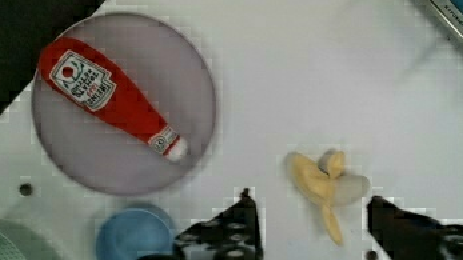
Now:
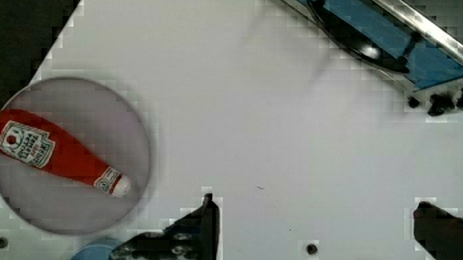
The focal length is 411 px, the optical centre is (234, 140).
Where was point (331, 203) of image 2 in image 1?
hidden
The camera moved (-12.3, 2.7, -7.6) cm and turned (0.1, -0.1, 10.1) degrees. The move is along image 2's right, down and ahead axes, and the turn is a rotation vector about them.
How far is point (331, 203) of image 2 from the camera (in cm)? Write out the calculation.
Same point in image 1: hidden, so can't triangulate
Depth ≈ 58.7 cm
